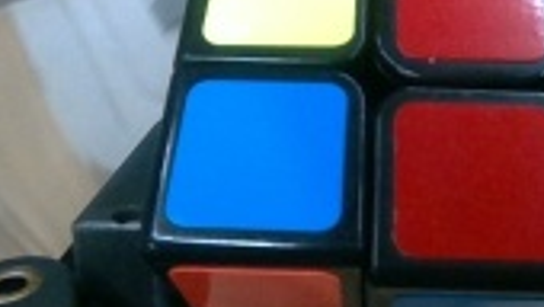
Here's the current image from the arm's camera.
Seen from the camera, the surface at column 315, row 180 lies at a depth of 6.9 cm.
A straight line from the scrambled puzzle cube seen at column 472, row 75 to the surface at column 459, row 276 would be 2.2 cm long.
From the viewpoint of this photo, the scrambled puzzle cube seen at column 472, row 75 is 7.3 cm away.
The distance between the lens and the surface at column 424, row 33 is 7.5 cm.
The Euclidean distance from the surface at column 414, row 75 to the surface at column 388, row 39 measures 0.5 cm.
